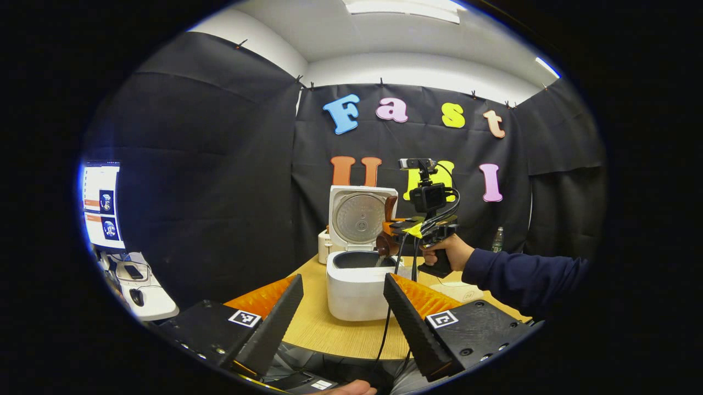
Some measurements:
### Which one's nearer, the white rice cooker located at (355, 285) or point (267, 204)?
white rice cooker located at (355, 285)

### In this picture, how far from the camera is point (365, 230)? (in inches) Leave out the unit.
22.9

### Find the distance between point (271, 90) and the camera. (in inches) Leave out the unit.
31.5

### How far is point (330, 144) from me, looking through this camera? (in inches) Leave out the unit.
43.7

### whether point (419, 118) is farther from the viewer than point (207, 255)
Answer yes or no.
Yes.

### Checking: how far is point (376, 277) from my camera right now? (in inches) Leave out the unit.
13.5

